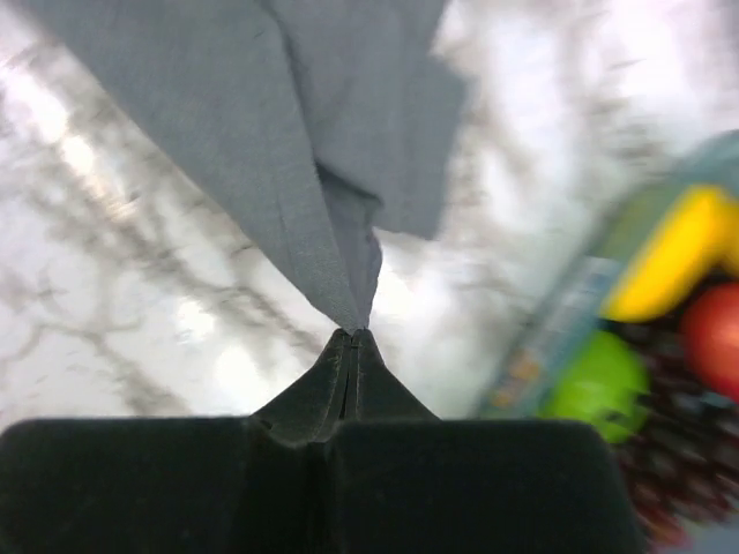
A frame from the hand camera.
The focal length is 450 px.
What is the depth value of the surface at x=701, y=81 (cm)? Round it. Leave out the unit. 34
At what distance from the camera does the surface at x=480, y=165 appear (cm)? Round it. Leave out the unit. 33
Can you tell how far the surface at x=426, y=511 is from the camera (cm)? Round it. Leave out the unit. 3
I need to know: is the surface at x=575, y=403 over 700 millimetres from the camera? No
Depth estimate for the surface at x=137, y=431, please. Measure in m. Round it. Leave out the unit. 0.03
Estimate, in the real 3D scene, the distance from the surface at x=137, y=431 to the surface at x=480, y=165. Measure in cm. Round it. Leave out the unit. 32
